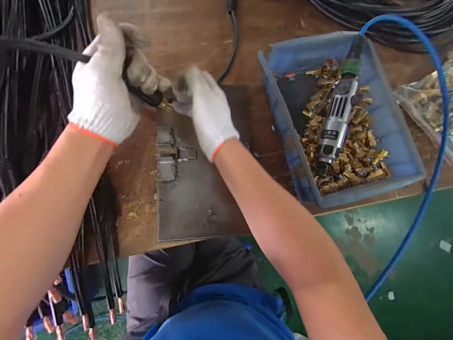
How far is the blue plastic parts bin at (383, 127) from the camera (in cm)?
38.5
